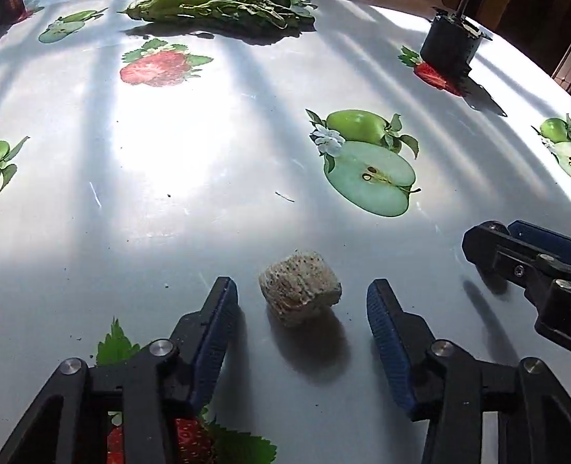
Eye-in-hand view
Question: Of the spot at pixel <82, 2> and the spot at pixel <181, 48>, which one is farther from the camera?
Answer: The spot at pixel <82, 2> is more distant.

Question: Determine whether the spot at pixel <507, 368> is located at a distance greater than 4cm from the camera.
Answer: Yep

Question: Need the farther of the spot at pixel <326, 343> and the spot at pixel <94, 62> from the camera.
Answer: I'd go with the spot at pixel <94, 62>.

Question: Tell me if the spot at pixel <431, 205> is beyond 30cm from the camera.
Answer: Nope

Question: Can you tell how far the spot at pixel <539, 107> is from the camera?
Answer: It's roughly 27.4cm from the lens.

